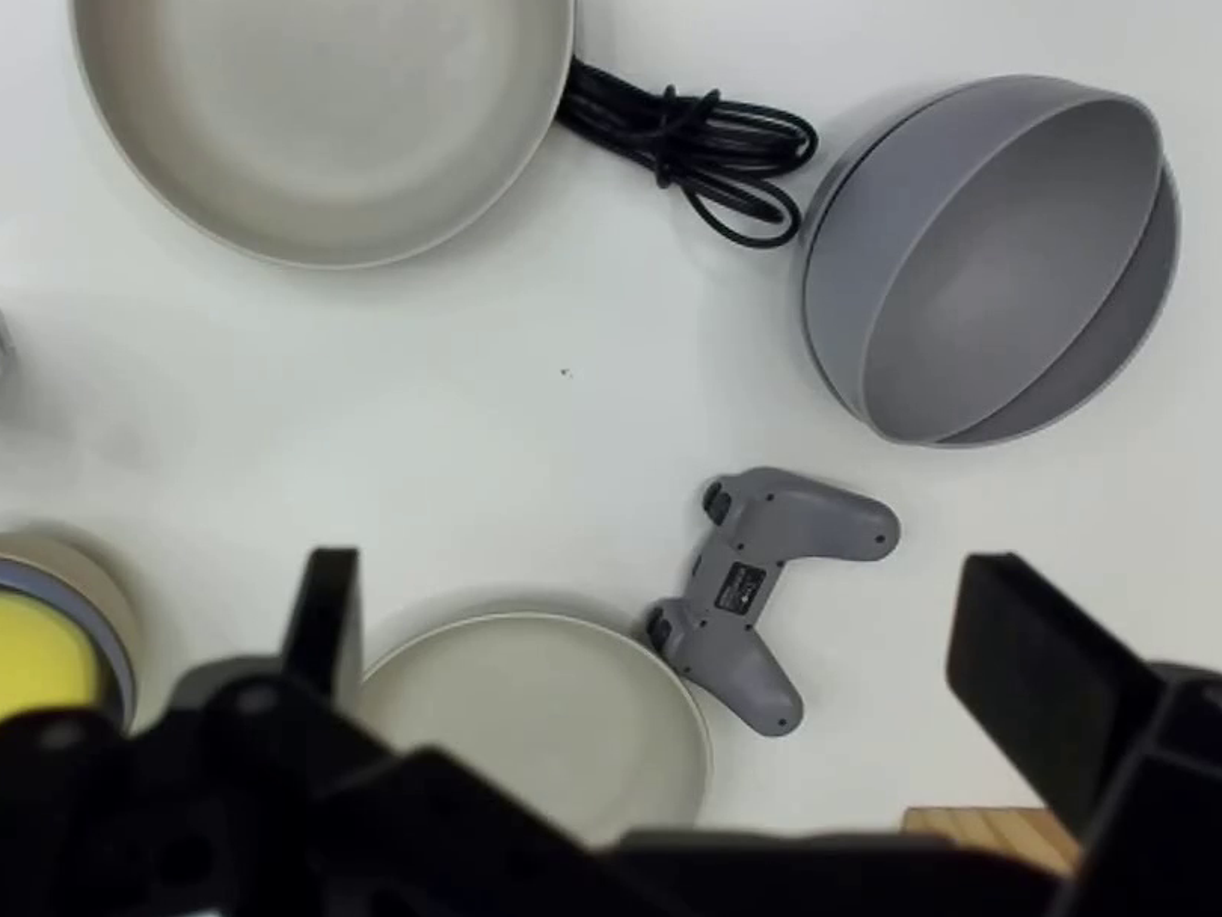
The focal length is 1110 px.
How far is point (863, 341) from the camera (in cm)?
46.2
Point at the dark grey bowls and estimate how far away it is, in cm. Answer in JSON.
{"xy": [996, 261], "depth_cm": 55.4}
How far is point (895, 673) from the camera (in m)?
0.66
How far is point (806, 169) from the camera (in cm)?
55.2
